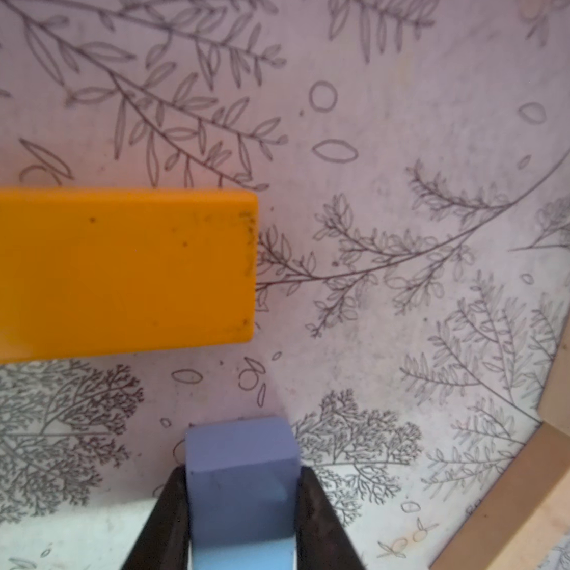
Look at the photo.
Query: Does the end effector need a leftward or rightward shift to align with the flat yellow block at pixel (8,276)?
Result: left
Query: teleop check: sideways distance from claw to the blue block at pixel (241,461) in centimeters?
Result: Around 0.1 cm to the left.
